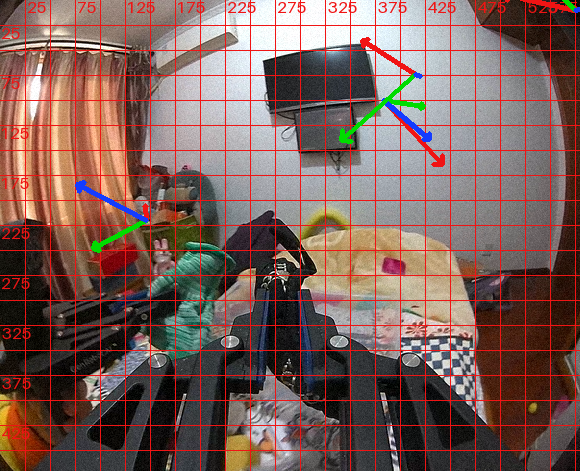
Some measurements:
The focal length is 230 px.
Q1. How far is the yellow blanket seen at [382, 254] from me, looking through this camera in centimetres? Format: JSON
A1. {"result_cm": 78.1}

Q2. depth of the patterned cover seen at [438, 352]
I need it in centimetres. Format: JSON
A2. {"result_cm": 24.7}

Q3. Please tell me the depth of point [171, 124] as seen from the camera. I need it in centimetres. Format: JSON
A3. {"result_cm": 179.1}

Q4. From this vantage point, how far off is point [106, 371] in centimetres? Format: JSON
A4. {"result_cm": 25.6}

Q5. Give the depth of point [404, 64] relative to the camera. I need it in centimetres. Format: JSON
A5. {"result_cm": 111.9}

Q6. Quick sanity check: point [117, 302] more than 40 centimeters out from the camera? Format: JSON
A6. {"result": false}

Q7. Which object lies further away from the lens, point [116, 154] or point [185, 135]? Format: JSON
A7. {"result": "point [185, 135]"}

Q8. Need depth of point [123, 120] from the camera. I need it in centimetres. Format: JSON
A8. {"result_cm": 152.1}

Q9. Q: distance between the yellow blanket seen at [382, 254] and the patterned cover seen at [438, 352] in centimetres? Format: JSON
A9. {"result_cm": 55.4}

